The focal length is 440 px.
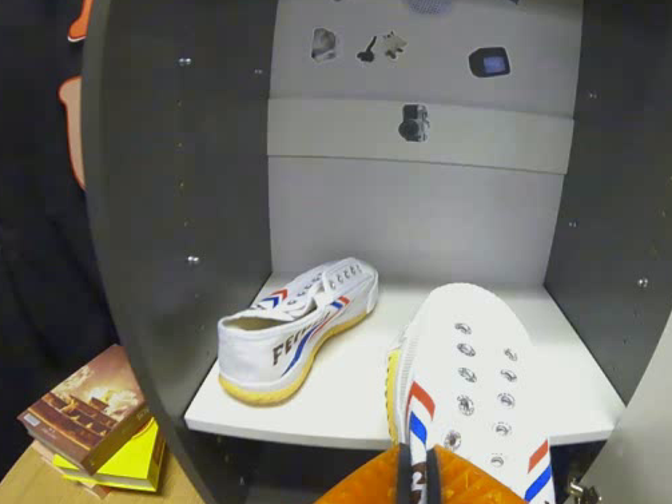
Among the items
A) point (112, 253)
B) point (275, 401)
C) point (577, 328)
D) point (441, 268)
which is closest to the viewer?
point (112, 253)

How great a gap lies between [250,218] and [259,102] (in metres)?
0.136

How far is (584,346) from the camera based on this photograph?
1.154 feet

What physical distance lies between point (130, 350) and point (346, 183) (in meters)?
0.310

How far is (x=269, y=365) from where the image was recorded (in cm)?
28.5

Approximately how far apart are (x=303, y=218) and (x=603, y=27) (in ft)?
1.313

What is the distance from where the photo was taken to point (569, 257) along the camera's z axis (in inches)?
16.17

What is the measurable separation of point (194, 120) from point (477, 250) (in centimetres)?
34.2

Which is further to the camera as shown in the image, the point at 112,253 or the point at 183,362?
the point at 183,362

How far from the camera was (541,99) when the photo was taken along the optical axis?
1.346ft

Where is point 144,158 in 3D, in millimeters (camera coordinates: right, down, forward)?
(-116, -63, 239)

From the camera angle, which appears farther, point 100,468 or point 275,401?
point 100,468

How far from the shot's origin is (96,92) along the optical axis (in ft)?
0.604

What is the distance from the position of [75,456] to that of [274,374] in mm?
375

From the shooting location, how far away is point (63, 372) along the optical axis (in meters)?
0.848

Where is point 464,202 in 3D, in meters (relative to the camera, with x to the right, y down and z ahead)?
(0.139, -0.063, 0.462)

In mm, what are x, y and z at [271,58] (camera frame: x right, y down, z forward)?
(-79, -240, 432)

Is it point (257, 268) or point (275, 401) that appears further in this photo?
point (257, 268)

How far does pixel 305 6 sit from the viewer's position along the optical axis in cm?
40.9

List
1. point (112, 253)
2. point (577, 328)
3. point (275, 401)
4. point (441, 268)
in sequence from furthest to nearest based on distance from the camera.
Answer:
point (441, 268) > point (577, 328) > point (275, 401) > point (112, 253)

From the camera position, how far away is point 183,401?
0.937 feet

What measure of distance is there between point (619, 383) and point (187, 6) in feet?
1.487

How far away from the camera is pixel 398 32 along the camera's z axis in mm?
410
